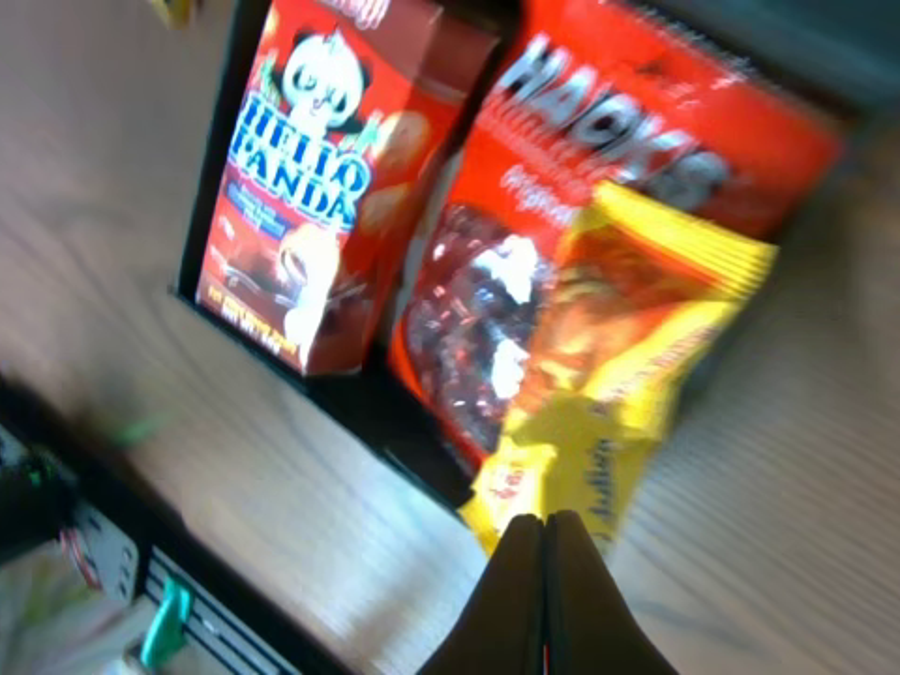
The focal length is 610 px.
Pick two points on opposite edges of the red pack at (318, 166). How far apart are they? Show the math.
Physical size ~ 6.8 cm
Opposite edges: (235, 132), (418, 208)
Size in pixels = sqrt((418 - 235)**2 + (208 - 132)**2) = 198 px
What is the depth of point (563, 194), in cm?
18.5
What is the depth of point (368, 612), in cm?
37.3
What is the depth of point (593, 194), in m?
0.179
